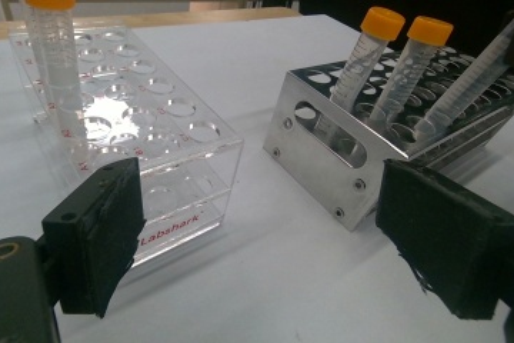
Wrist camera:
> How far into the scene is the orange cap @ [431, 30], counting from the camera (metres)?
The range from the camera to the orange cap @ [431, 30] is 0.17 metres.
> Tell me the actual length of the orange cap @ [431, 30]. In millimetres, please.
The estimated length of the orange cap @ [431, 30] is 21 millimetres.
